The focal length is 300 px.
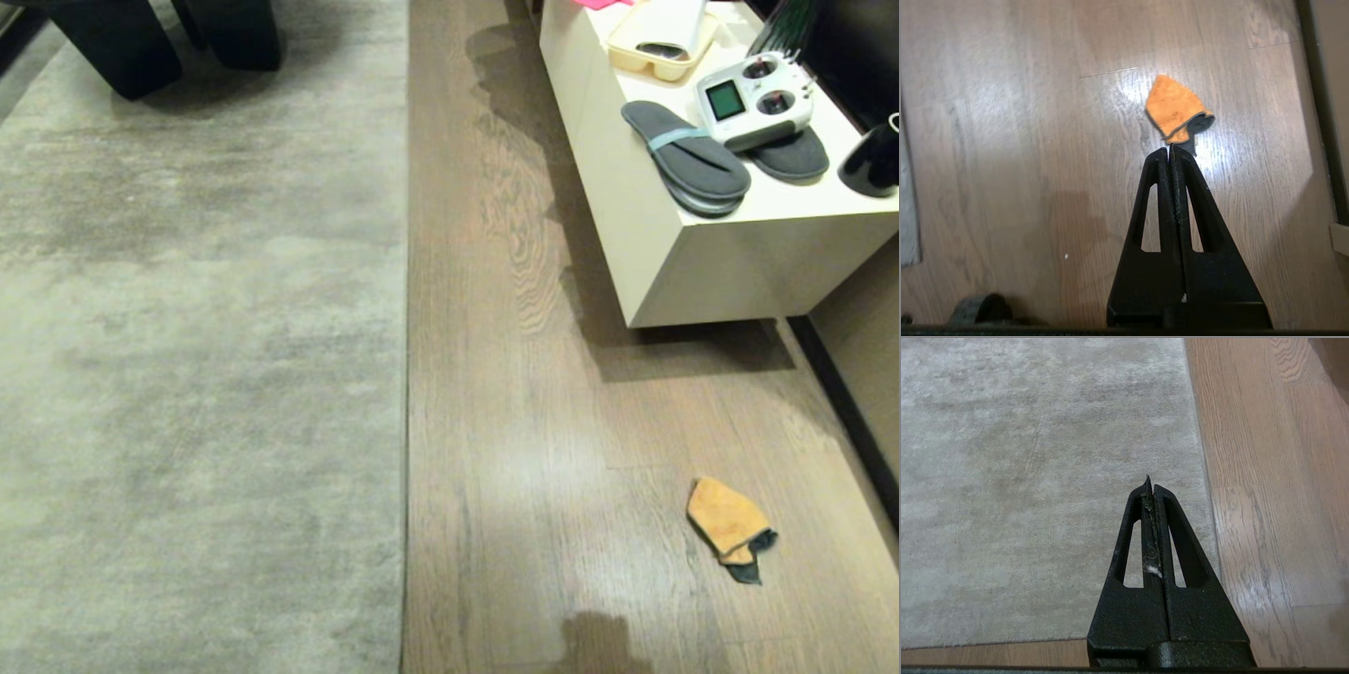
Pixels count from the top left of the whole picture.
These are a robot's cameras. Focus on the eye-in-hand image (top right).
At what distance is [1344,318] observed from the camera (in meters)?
0.637

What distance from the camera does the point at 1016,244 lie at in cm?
66.7

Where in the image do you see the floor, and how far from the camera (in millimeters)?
[1008, 139], 674 millimeters

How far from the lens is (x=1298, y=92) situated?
0.662 m

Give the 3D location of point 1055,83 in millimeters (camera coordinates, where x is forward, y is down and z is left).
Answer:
(674, -190, 158)

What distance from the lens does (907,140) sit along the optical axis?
2.223 feet

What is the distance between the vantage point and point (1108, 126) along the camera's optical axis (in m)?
0.667

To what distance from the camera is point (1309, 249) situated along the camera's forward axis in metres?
0.646

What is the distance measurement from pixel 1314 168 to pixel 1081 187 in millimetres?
527

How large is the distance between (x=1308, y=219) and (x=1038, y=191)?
60.7 centimetres

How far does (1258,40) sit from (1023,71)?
1.768 feet

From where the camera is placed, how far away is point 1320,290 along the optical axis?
64.2 cm

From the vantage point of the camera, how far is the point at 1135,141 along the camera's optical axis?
664 mm

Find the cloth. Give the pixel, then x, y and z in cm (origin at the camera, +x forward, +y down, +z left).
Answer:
(1173, 108), at (63.8, -12.9, -10.1)

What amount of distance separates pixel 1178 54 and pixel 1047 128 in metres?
0.336

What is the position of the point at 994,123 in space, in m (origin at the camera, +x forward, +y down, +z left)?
(0.676, -0.100, 0.289)
